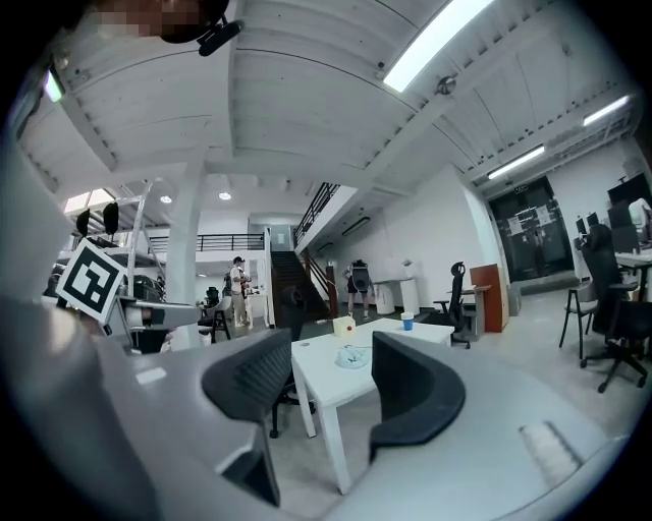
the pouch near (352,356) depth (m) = 0.54
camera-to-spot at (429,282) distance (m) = 2.59
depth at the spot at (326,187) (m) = 3.98
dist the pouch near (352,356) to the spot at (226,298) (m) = 1.91
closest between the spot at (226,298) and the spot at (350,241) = spot at (226,298)
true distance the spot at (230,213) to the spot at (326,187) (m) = 4.36
